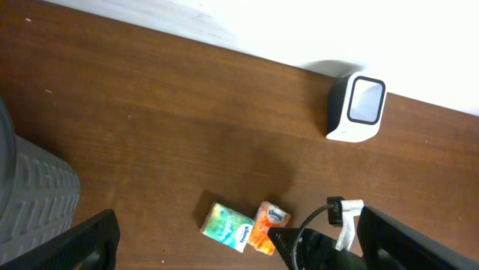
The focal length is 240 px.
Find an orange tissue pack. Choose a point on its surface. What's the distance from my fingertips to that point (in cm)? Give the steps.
Where the fingertips would meet: at (237, 221), depth ≈ 9.5 cm
Orange tissue pack: at (272, 217), depth ≈ 41.4 cm
Forward = object depth - fingertip depth = 41.4 - 9.5 = 31.9 cm
Right of the fingertips ≈ 5.5 cm
Down from the fingertips ≈ 10.5 cm
Straight-line distance = sqrt(forward^2 + right^2 + down^2) = sqrt(31.9^2 + 5.5^2 + 10.5^2) = 34.0 cm
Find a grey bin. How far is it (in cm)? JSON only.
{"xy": [39, 178], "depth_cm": 22.1}
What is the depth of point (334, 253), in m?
0.332
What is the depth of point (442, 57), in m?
0.432
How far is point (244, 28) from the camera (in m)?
0.424
